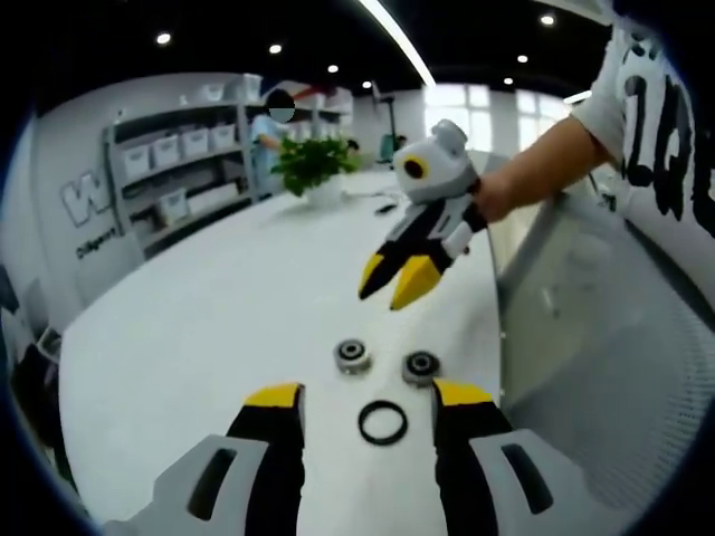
more remote of the spot at pixel (361, 118) and the spot at pixel (541, 241): spot at pixel (361, 118)
farther from viewpoint the spot at pixel (400, 350) vs the spot at pixel (420, 93): spot at pixel (420, 93)
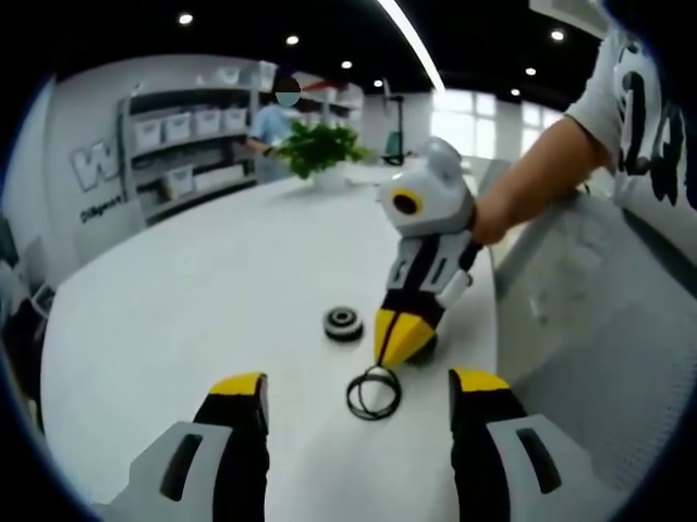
more remote of the bare metal wheel near (343, 323) and the green plant near (316, 148): green plant
farther from viewpoint the spot at pixel (393, 193) vs the spot at pixel (472, 97): spot at pixel (472, 97)
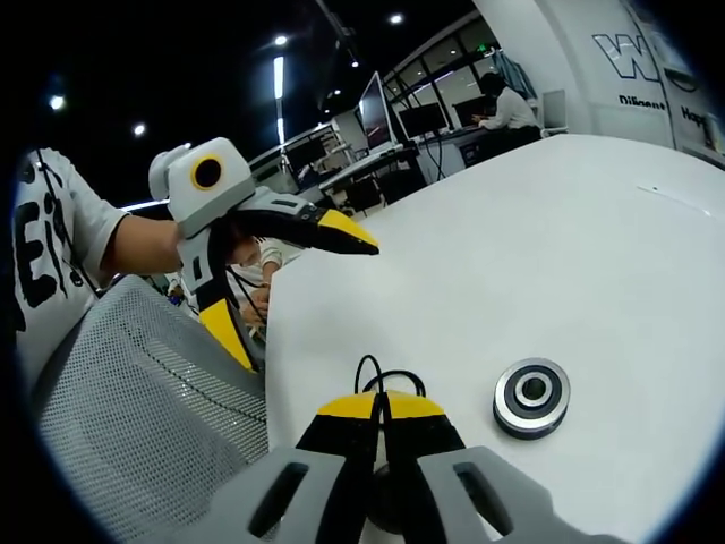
more remote of the bare metal wheel near (529, 396) and the spot at pixel (446, 316): spot at pixel (446, 316)
farther from viewpoint the spot at pixel (347, 133) vs the spot at pixel (499, 445): spot at pixel (347, 133)
